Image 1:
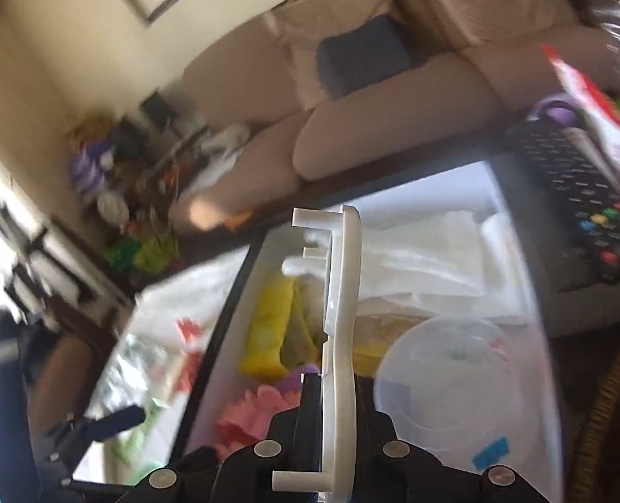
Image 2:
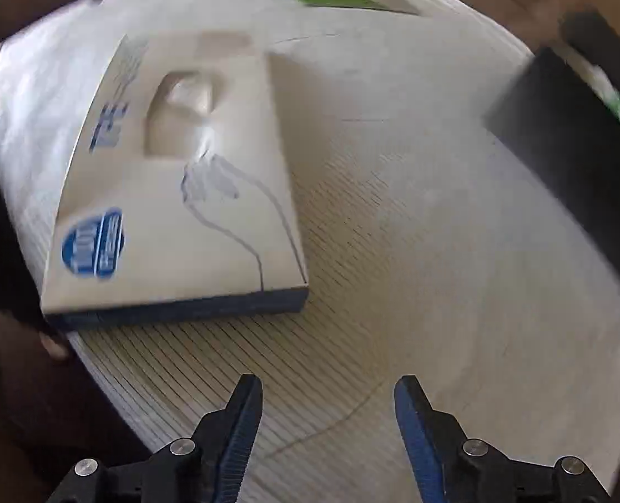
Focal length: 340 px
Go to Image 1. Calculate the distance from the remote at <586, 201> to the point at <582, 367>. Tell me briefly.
Estimated: 0.119 metres.

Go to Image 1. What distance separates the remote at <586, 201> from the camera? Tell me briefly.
0.178 metres from the camera.

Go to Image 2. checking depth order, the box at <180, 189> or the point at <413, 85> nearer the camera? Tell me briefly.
I'd say the box at <180, 189>.

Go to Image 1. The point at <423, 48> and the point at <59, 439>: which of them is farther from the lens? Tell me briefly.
I'd go with the point at <423, 48>.

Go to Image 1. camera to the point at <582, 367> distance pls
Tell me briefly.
I'd estimate 0.131 metres.

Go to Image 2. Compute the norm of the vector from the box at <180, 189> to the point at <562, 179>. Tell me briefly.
I'd say 0.313 metres.

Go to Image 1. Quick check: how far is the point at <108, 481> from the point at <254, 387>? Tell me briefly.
Around 0.344 metres, point to point.

